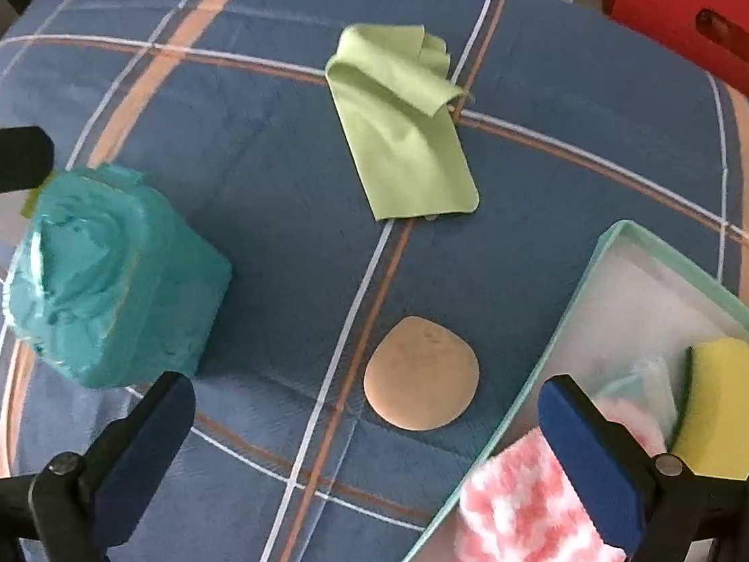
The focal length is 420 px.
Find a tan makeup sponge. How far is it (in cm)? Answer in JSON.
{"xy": [421, 374], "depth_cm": 17.6}
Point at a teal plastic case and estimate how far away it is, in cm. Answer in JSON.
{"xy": [113, 278], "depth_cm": 12.8}
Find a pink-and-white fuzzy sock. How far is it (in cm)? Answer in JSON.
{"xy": [525, 521], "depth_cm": 11.9}
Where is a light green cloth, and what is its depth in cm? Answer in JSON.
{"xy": [400, 123], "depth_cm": 21.3}
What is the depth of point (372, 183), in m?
0.21
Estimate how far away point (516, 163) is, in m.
0.21
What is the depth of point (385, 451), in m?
0.18
